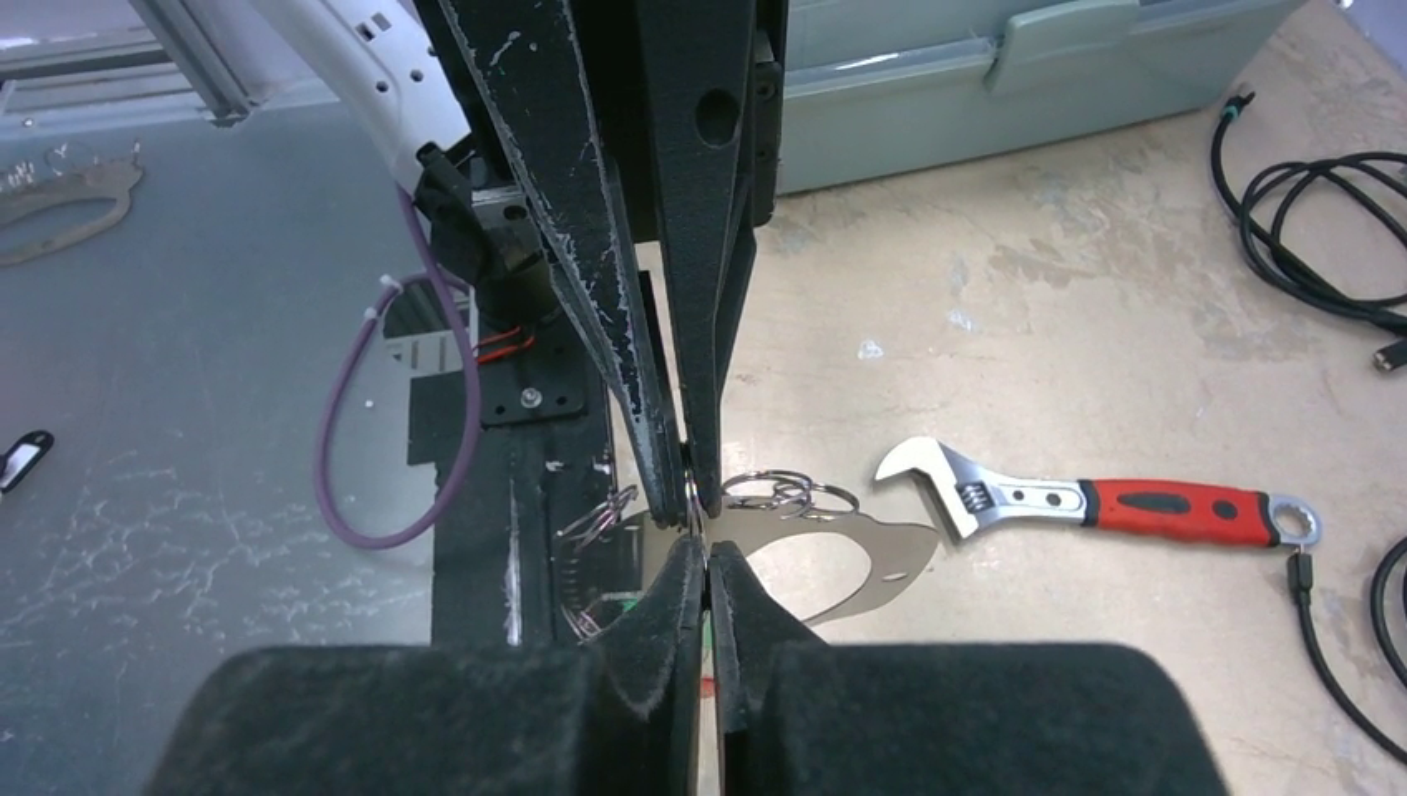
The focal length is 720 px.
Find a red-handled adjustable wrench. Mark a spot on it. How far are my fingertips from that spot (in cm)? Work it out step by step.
Where the fingertips would meet: at (707, 535), depth: about 14.8 cm
Red-handled adjustable wrench: at (1185, 513), depth: about 41.3 cm
Forward = object depth - fingertip depth = 41.3 - 14.8 = 26.5 cm
Right of the fingertips: about 27.3 cm
Down from the fingertips: about 3.5 cm
Straight-line distance = sqrt(forward^2 + right^2 + down^2) = sqrt(26.5^2 + 27.3^2 + 3.5^2) = 38.2 cm
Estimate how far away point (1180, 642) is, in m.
0.393
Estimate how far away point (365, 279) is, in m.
0.530
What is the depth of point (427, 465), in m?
0.455
